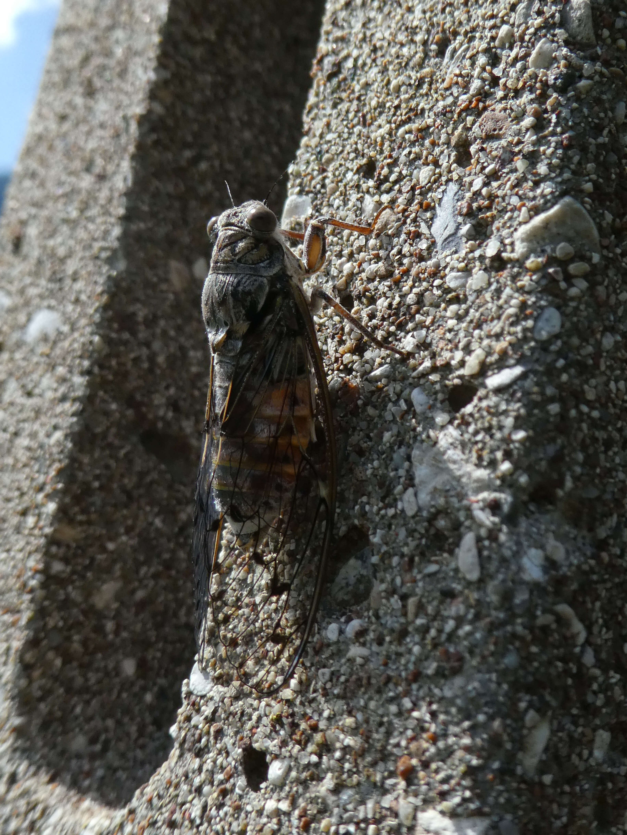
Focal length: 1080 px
> Estimate depth: pixel (539,600). Don't use digits.
eighty-seven millimetres
> What is the Euclidean distance between pixel (138,664) and the cicada near (262,451)? Don't use digits.
forty-three millimetres
> Which one's further back, pixel (498,270) or pixel (138,664)?
pixel (138,664)
> Please determine how far apart pixel (498,270) and the small pebble near (557,230) are. Don't use digits.
six millimetres
